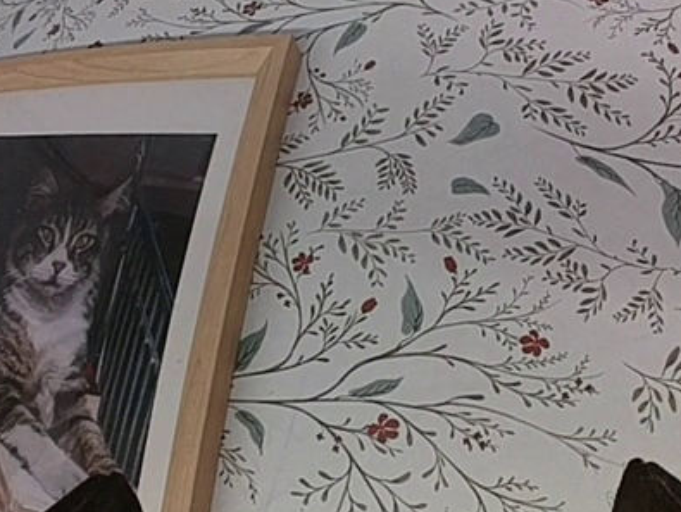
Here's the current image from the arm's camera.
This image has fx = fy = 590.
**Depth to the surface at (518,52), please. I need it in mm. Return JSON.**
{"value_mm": 359}

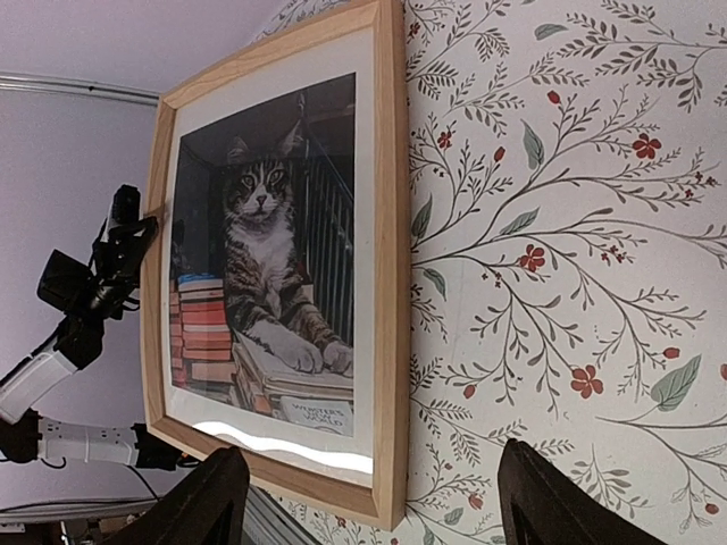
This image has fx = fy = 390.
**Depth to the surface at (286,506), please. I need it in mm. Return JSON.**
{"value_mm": 423}

